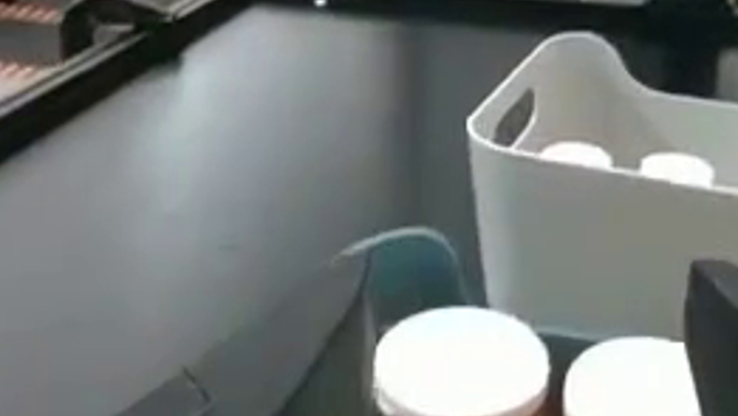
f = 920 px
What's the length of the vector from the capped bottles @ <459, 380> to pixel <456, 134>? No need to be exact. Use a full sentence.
A straight line from the capped bottles @ <459, 380> to pixel <456, 134> would be 303 mm long.
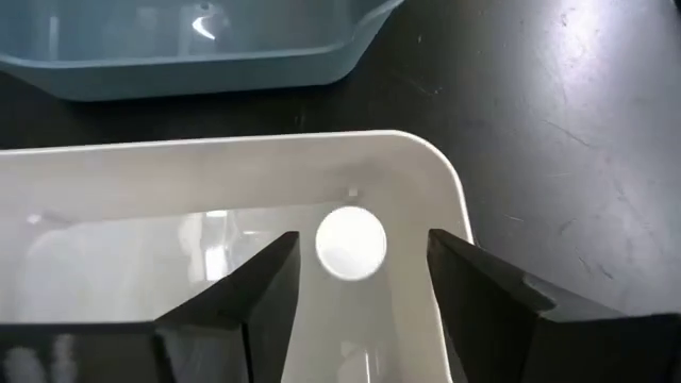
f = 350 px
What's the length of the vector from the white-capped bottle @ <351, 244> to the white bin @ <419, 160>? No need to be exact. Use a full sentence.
A straight line from the white-capped bottle @ <351, 244> to the white bin @ <419, 160> would be 40 mm long.
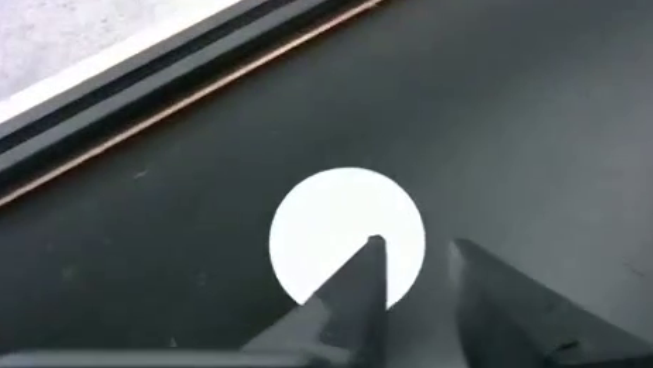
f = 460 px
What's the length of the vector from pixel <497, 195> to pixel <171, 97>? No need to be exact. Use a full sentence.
A straight line from pixel <497, 195> to pixel <171, 97> would be 155 mm long.
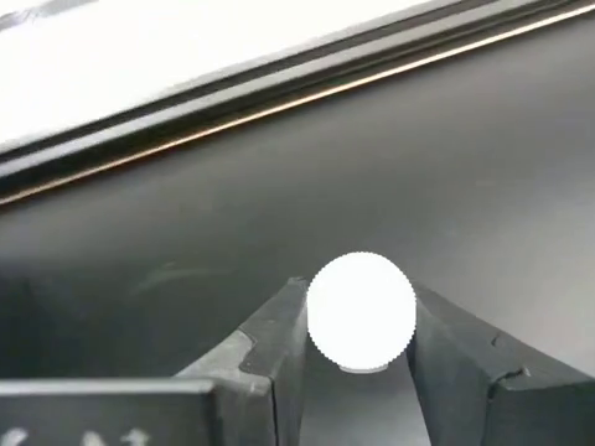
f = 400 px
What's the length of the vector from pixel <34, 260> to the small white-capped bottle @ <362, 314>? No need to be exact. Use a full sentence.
A straight line from pixel <34, 260> to the small white-capped bottle @ <362, 314> would be 184 mm long.
